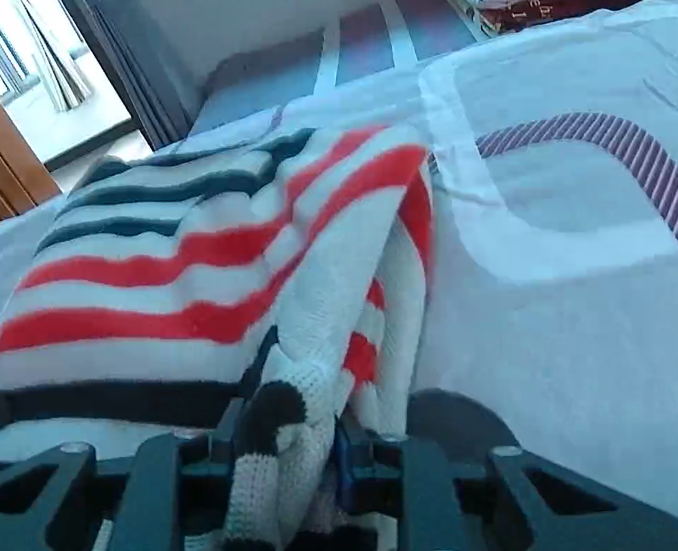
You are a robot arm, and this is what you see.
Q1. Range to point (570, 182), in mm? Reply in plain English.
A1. The depth of point (570, 182) is 228 millimetres.

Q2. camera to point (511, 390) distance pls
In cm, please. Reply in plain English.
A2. The estimated depth of point (511, 390) from the camera is 16.4 centimetres.

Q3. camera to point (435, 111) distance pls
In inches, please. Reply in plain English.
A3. Point (435, 111) has a depth from the camera of 12.6 inches.

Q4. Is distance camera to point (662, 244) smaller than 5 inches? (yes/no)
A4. no

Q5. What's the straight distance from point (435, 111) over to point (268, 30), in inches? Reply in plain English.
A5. The real-world distance between point (435, 111) and point (268, 30) is approximately 63.1 inches.

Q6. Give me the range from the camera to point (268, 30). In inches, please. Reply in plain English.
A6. Point (268, 30) has a depth from the camera of 66.8 inches.

